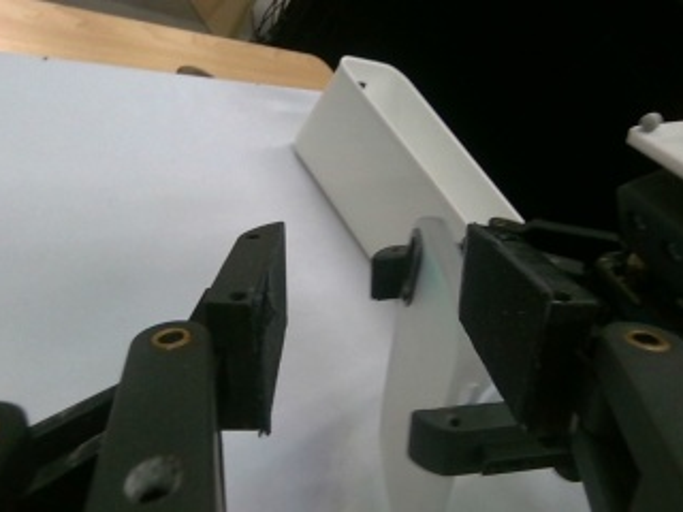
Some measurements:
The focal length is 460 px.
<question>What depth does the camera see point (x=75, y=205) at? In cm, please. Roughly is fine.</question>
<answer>I'd estimate 27 centimeters.</answer>
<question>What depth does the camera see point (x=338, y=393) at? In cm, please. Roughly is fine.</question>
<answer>I'd estimate 30 centimeters.</answer>
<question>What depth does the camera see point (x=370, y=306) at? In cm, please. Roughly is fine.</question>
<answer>I'd estimate 37 centimeters.</answer>
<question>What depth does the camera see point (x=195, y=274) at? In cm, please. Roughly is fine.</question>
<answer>I'd estimate 29 centimeters.</answer>
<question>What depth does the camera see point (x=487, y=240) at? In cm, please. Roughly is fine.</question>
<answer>I'd estimate 10 centimeters.</answer>
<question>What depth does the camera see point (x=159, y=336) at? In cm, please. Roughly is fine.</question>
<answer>I'd estimate 7 centimeters.</answer>
